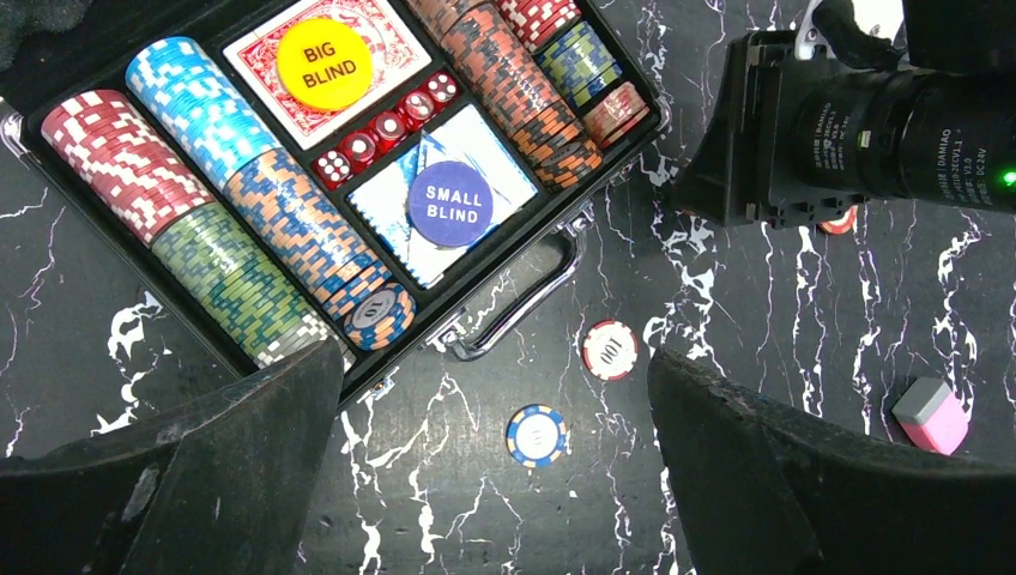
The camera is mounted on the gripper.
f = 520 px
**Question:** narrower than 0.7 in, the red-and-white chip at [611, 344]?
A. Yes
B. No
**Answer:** B. No

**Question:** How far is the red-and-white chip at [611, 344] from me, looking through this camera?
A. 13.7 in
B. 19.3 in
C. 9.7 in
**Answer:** A. 13.7 in

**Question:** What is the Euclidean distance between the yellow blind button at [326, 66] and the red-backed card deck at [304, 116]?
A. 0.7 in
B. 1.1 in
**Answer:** B. 1.1 in

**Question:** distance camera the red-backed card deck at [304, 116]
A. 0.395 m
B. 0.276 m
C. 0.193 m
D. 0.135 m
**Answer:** B. 0.276 m

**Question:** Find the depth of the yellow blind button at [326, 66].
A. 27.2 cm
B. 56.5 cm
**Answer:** A. 27.2 cm

